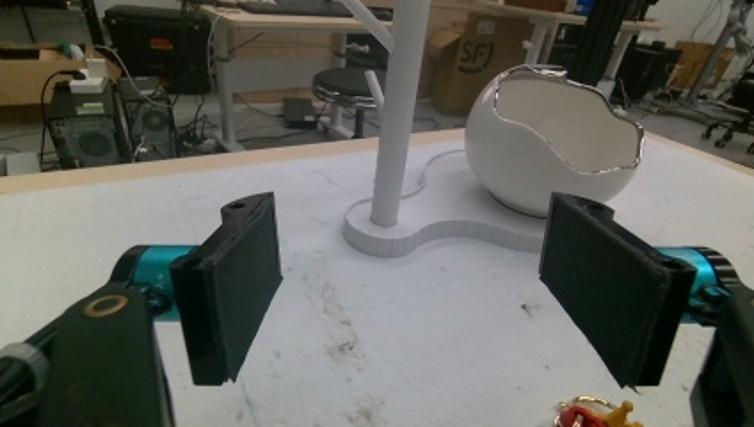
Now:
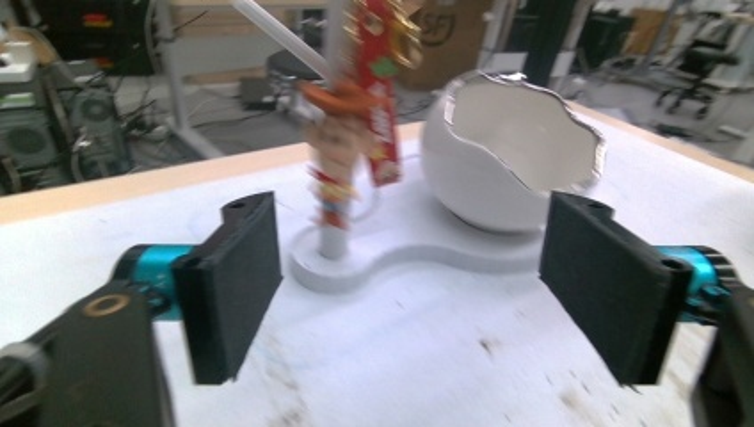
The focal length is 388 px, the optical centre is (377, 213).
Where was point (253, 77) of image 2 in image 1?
[296, 98]
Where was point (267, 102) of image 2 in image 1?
[308, 121]
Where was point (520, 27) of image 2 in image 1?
[559, 57]
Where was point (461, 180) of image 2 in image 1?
[505, 159]
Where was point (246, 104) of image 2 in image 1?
[288, 122]
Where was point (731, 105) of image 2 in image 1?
out of view
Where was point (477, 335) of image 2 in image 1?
[518, 299]
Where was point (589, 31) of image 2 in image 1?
[631, 61]
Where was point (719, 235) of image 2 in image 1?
out of view
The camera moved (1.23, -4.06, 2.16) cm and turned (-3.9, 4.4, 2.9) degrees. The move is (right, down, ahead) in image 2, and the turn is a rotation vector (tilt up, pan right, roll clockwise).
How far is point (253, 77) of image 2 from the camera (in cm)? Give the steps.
Match in image 1: (296, 98)
Lens distortion: small
Corrected for the turn = (296, 98) rotated by (3.9, -4.4, -2.9) degrees = (255, 71)
Shift in y = 71 − 77 = -6 px, too small to triangulate
Depth ≈ 229.7 cm
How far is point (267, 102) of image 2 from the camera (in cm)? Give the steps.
Match in image 1: (308, 121)
Lens distortion: small
Corrected for the turn = (308, 121) rotated by (3.9, -4.4, -2.9) degrees = (270, 95)
Shift in y = 95 − 102 = -7 px, too small to triangulate
Depth ≈ 207.4 cm
